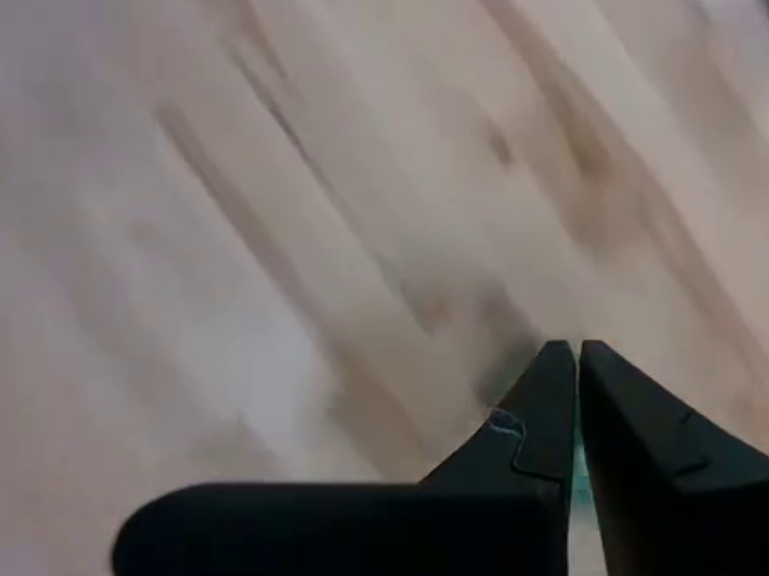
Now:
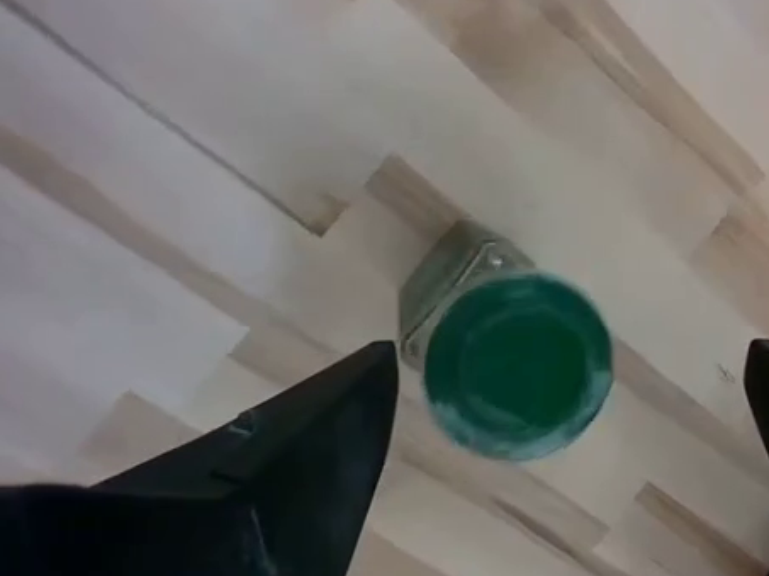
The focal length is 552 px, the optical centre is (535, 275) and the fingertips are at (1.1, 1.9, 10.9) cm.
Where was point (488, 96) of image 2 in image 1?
[580, 260]
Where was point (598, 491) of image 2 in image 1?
out of view
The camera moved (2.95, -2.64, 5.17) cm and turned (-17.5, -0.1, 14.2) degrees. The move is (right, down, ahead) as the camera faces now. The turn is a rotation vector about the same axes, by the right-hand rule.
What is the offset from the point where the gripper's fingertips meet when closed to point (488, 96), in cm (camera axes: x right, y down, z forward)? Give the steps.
Match in image 1: (580, 260)
Lens distortion: small
Without the rotation = (580, 260) rotated by (17.5, 0.1, -14.2) degrees = (557, 74)
Disparity in x = 557 - 488 = 69 px
Pixels from centre = 557 - 535 = 22 px
Depth = (focal length · move right - pixels from centre · move ahead) / disparity = (552 · 2.95 - 22 · 5.17) / 69 = (1628.4 - 113.74) / 69 = 1514.66 / 69 = 22.0 cm
Right of the camera = (x - centre x) · depth / focal length = (488 - 535) · 22.0 / 552 = -1.9 cm
Down from the camera = (y - centre y) · depth / focal length = (96 - 275) · 22.0 / 552 = -7.1 cm
From the fingertips = (right, down, depth) - fingertips = (-1.9, -7.1, 22.0) - (1.1, 1.9, 10.9) = (-3.0, -9.0, 11.1) cm
Is that point where the fingertips would close? no
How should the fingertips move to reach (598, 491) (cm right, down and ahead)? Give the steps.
Match in image 1: out of view, so can't triangulate
Estimated depth ≈ 26.0 cm
Right of the camera = (x - centre x) · depth / focal length = (598 - 535) · 26.0 / 552 = 3.0 cm
Down from the camera = (y - centre y) · depth / focal length = (491 - 275) · 26.0 / 552 = 10.2 cm
From the fingertips = (right, down, depth) - fingertips = (3.0, 10.2, 26.0) - (1.1, 1.9, 10.9) = (1.9, 8.3, 15.1) cm
Is that point where the fingertips would close? no
